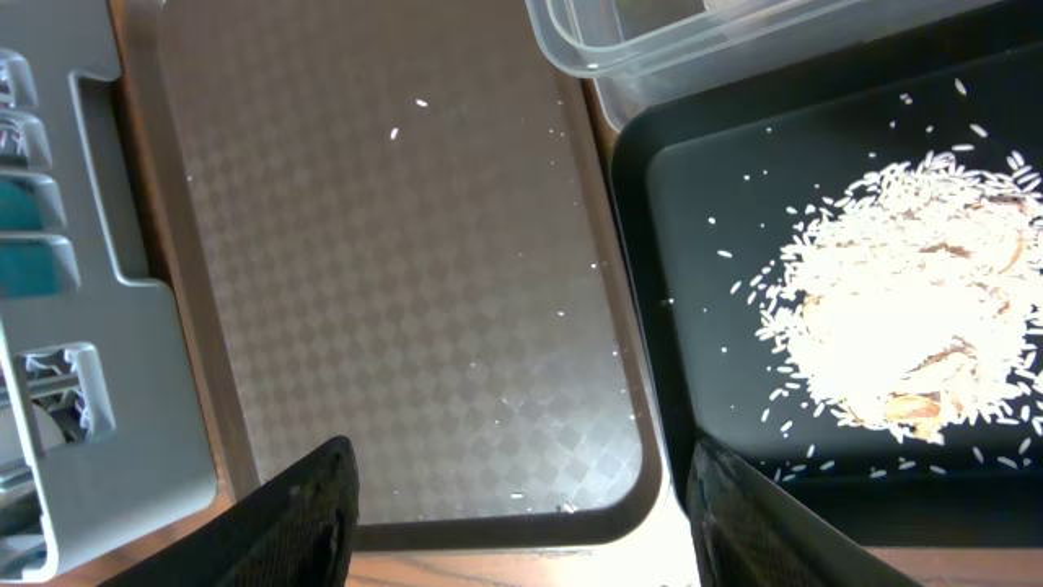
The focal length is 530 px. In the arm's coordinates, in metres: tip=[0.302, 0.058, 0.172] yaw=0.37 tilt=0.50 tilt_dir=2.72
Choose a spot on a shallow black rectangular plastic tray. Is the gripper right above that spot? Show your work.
Shallow black rectangular plastic tray: at (701, 144)
Where the gripper would land: (644, 341)
Error right in the image ≈ 0.022 m
Error up in the image ≈ 0.091 m
Image right, in the arm's axes = (cos(yaw), sin(yaw)) = (cos(0.37), sin(0.37)) = (0.932, 0.362)
Image up, in the arm's axes = (-sin(yaw), cos(yaw)) = (-0.362, 0.932)
Move = error right × image right + error up × image up = 0.022 × (0.932, 0.362) + 0.091 × (-0.362, 0.932) = (-0.012, 0.093) m
Goal = tip + move = (0.302, 0.058) + (-0.012, 0.093) = (0.290, 0.151) m
Length of the move = √((-0.012)² + 0.093²) = 0.094 m
Lined up (within 0.02 m)? 0.094 ≥ 0.02, so no
